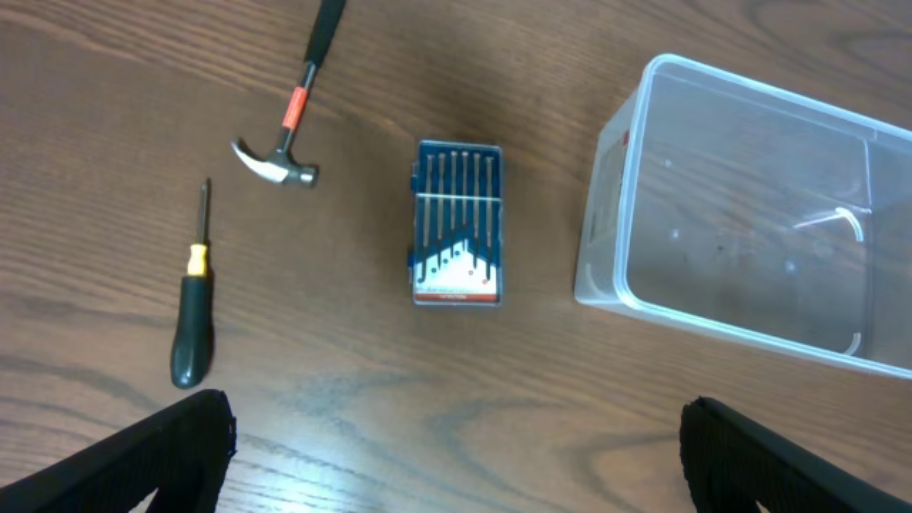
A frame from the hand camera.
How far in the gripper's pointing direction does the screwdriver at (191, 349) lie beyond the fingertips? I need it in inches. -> Approx. 7.2 inches.
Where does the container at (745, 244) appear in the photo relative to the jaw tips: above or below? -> In the photo, the container at (745, 244) is above the jaw tips.
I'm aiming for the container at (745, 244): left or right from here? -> Hmm, right.
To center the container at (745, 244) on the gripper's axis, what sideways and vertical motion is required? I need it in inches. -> Move the gripper 10.3 inches right and 4.0 inches down.
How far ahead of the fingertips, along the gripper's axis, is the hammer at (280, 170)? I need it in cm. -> The hammer at (280, 170) is 27.5 centimetres ahead.
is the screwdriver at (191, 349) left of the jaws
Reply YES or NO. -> YES
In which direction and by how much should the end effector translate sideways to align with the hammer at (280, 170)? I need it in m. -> Approximately 0.137 metres left.
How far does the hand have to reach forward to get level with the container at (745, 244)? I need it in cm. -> Estimated 31.0 centimetres.
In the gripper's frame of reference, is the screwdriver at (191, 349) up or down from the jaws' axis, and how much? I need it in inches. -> It's 4.8 inches down.
